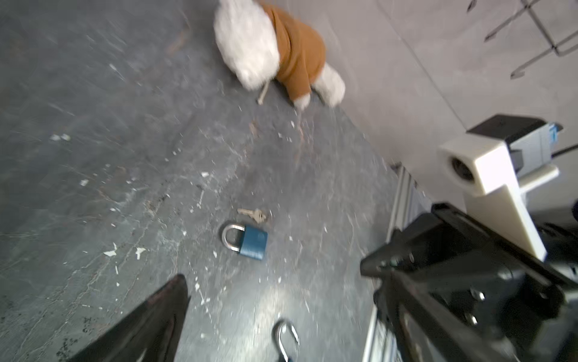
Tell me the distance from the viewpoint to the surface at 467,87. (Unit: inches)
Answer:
Depth: 17.2 inches.
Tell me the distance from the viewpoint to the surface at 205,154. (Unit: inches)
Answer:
Depth: 11.7 inches.
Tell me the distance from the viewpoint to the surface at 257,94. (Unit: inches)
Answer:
Depth: 15.5 inches.
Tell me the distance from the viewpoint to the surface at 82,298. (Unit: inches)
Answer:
Depth: 7.4 inches.
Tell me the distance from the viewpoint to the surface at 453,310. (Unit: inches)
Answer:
Depth: 6.0 inches.
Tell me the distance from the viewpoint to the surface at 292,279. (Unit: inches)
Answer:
Depth: 12.1 inches.
